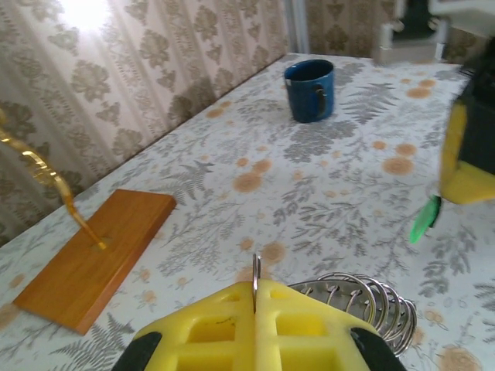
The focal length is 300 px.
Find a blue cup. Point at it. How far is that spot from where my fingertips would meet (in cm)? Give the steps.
Where the fingertips would meet: at (255, 296), depth ≈ 9.4 cm
Blue cup: at (315, 84), depth ≈ 49.7 cm
Forward = object depth - fingertip depth = 49.7 - 9.4 = 40.3 cm
Right of the fingertips ≈ 10.6 cm
Down from the fingertips ≈ -20.2 cm
Straight-line distance = sqrt(forward^2 + right^2 + down^2) = sqrt(40.3^2 + 10.6^2 + (-20.2)^2) = 46.3 cm
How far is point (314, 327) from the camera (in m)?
0.071
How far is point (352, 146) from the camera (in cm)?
48.1
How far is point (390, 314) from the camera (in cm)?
28.1
